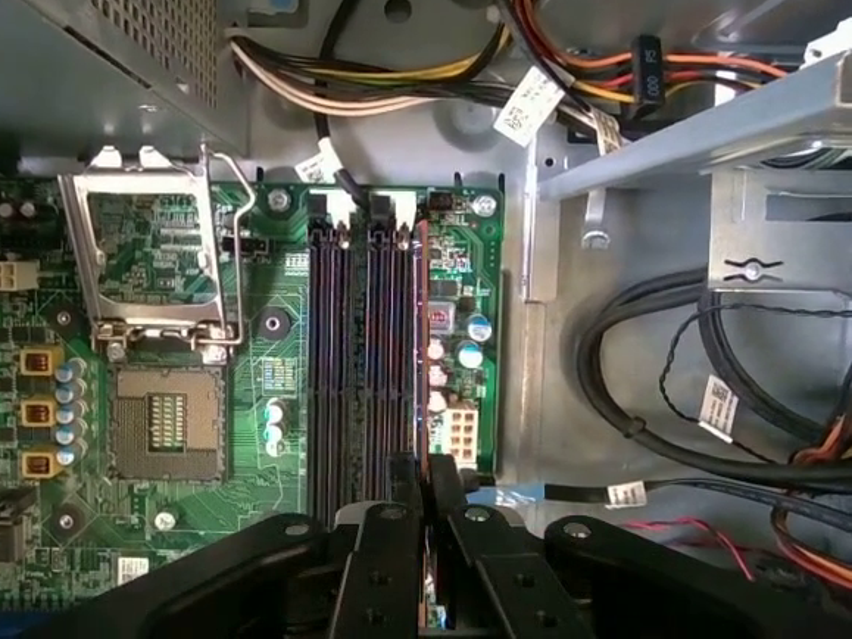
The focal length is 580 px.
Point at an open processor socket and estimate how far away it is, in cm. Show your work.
Location: (168, 420)
Opposite edges: (111, 424), (222, 424)
Apparent size = 222 − 111 = 111 px
Actual size ≈ 4.0 cm
Depth = focal length × actual size / apparent size = 580 × 4.0 / 111 = 20.9 cm
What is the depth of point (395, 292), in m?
0.20
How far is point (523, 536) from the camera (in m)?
0.11
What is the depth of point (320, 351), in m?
0.20
